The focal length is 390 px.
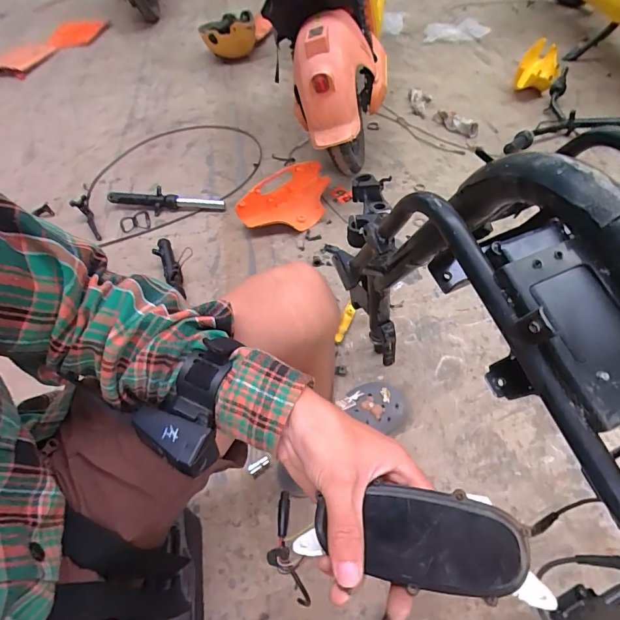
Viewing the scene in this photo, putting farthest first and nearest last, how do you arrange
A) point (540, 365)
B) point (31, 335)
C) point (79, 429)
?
point (79, 429), point (31, 335), point (540, 365)

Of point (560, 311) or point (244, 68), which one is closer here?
point (560, 311)

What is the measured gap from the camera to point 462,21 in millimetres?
1676

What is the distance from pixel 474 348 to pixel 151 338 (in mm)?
712

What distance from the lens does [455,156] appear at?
1169mm

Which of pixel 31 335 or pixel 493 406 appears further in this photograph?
pixel 493 406

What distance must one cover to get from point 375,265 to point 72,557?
1.700 feet

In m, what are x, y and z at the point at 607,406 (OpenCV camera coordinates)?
(0.187, 0.061, 0.248)

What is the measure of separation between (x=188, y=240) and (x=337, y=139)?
474 mm

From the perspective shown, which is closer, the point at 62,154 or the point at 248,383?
the point at 248,383

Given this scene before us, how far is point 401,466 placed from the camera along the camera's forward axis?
280 mm

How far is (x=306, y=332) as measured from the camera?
1.258 feet

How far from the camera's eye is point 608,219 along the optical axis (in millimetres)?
276

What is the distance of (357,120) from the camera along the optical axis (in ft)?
3.002

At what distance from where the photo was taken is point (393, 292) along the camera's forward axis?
95.4 cm

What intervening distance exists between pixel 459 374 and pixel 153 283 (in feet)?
2.178

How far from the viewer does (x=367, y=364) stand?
85.5 centimetres

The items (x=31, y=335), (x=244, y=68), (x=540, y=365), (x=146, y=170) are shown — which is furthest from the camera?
(x=244, y=68)

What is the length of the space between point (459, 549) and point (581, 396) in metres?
0.122

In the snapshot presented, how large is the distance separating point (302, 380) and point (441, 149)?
1.141 meters

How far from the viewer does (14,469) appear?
0.280m

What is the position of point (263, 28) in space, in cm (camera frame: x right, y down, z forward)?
(-16.7, -102.1, 143.2)

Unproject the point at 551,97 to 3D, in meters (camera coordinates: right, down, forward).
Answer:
(0.833, -0.734, 1.364)
